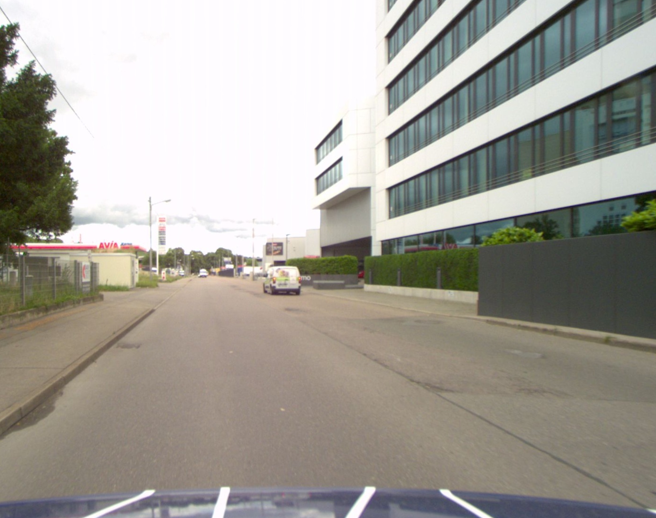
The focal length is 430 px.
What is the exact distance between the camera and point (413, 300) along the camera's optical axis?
2077cm

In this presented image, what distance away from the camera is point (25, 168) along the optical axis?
8.86 m

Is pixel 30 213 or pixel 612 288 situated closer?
pixel 612 288

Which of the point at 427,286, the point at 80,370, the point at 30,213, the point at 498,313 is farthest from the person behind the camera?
the point at 427,286

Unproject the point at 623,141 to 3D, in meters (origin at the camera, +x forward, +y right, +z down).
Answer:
(16.05, 8.76, -3.61)

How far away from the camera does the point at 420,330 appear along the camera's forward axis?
11598 millimetres

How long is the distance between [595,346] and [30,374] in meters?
9.79

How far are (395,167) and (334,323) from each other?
19.9 meters

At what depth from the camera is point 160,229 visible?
63506mm

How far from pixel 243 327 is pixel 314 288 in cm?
2134

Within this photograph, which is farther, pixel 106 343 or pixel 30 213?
pixel 30 213

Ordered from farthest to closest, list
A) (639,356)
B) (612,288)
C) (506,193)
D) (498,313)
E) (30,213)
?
(506,193) → (30,213) → (498,313) → (612,288) → (639,356)

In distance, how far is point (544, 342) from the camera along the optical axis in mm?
9843

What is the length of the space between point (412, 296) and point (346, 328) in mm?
12020

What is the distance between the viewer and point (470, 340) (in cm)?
994

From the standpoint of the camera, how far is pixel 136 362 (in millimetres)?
7372

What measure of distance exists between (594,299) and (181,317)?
1121 cm

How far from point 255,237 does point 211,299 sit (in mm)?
43689

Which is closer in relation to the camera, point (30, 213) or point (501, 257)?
point (501, 257)

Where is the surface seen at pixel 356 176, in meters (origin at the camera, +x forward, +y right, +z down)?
(38.73, 1.95, -7.02)

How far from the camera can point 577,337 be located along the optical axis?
32.0 ft

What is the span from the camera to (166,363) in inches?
287

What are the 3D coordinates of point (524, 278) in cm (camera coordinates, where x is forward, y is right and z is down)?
(1170, 447, 49)
